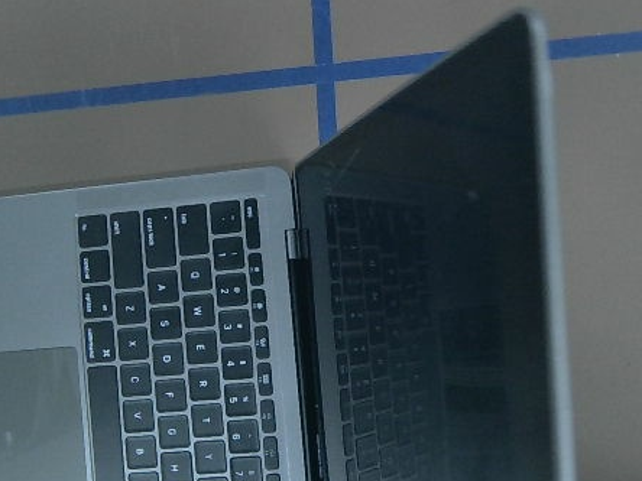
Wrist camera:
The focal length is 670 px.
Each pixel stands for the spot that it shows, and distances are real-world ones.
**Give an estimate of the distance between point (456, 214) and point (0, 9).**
Roughly 13.0 in.

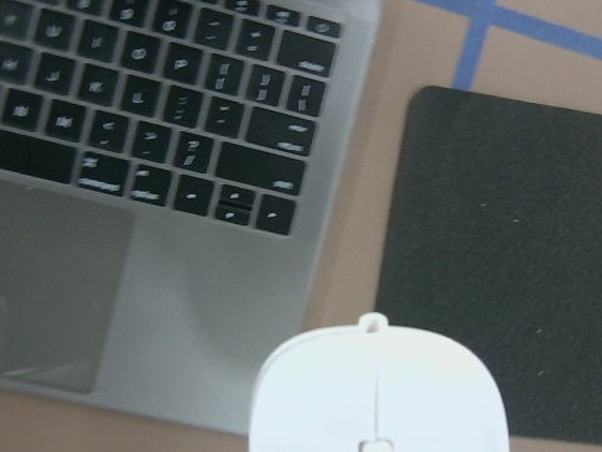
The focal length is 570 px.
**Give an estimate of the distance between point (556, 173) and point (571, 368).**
Roughly 3.9 in.

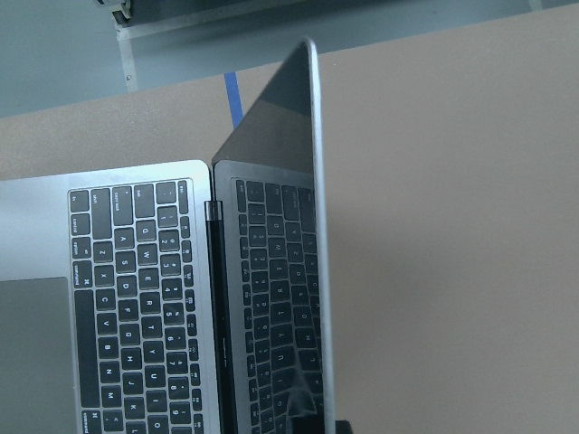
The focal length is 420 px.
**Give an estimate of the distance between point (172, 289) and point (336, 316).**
Roughly 5.5 in.

